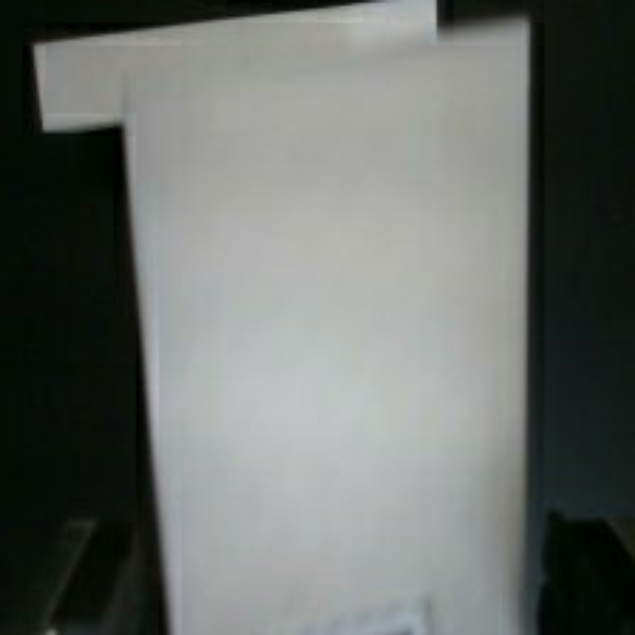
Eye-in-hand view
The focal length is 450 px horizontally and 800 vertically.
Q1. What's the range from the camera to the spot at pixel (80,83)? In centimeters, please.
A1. Approximately 19.2 cm.

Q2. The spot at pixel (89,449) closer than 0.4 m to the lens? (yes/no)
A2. Yes.

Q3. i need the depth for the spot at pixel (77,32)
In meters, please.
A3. 0.216 m or so.

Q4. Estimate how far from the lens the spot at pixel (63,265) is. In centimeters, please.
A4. Somewhere near 22.9 cm.

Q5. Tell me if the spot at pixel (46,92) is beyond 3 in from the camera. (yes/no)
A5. Yes.

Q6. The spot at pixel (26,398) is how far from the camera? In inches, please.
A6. I'd say 9.3 in.

